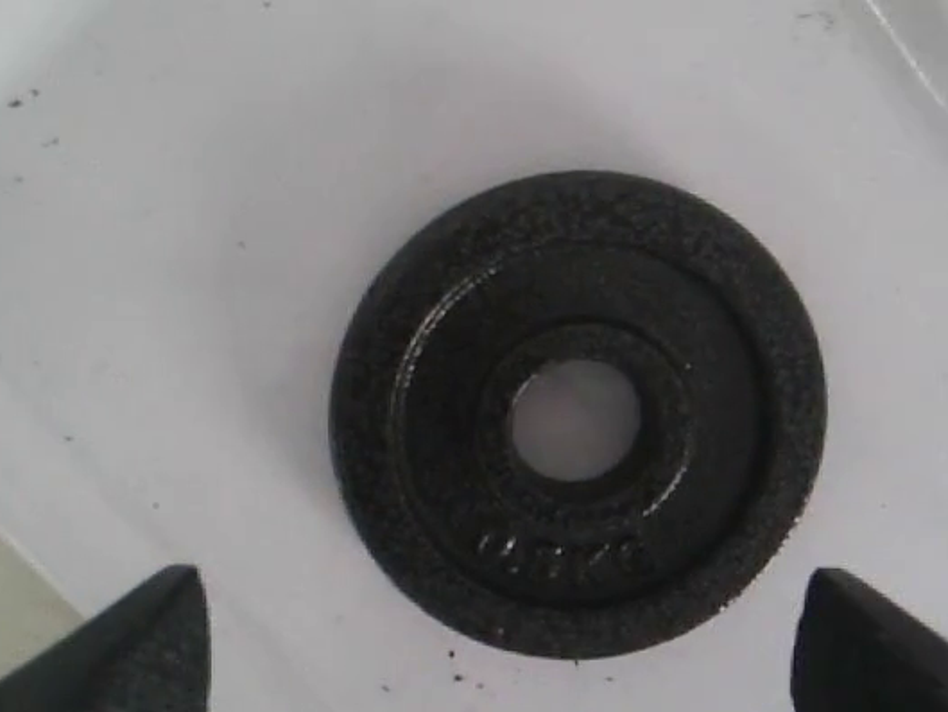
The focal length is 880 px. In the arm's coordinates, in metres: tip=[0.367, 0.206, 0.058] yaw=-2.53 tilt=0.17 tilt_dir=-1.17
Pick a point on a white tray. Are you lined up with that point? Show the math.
White tray: pixel (178, 255)
Spot straight below the gripper: (500, 521)
Gap right in the image ≈ -0.060 m
Gap up in the image ≈ 0.047 m
Image right, in the arm's axes = (cos(yaw), sin(yaw)) = (cos(-2.53), sin(-2.53)) = (-0.819, -0.574)
Image up, in the arm's axes = (-sin(yaw), cos(yaw)) = (0.574, -0.819)
Move = gap right × image right + gap up × image up = -0.060 × (-0.819, -0.574) + 0.047 × (0.574, -0.819) = (0.076, -0.004) m
New position = tip + move = (0.367, 0.206) + (0.076, -0.004) = (0.443, 0.202) m
Distance to move = √(0.076² + (-0.004)²) = 0.076 m
Lined up (within 0.02 m)? 0.076 ≥ 0.02, so no
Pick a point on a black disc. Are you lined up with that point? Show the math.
Black disc: pixel (619, 269)
Spot straight below the gripper: (500, 521)
Gap right in the image ≈ 0.019 m
Gap up in the image ≈ 0.046 m
Image right, in the arm's axes = (cos(yaw), sin(yaw)) = (cos(-2.53), sin(-2.53)) = (-0.819, -0.574)
Image up, in the arm's axes = (-sin(yaw), cos(yaw)) = (0.574, -0.819)
Move = gap right × image right + gap up × image up = 0.019 × (-0.819, -0.574) + 0.046 × (0.574, -0.819) = (0.011, -0.049) m
New position = tip + move = (0.367, 0.206) + (0.011, -0.049) = (0.378, 0.157) m
Distance to move = √(0.011² + (-0.049)²) = 0.050 m
Lined up (within 0.02 m)? 0.050 ≥ 0.02, so no
